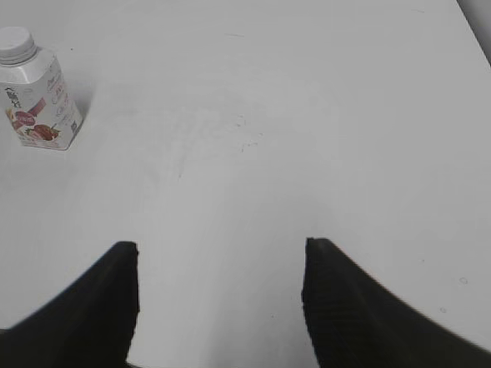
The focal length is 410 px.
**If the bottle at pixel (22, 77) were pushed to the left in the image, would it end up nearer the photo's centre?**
no

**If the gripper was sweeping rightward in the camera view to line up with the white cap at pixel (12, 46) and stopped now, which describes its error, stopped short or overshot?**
overshot

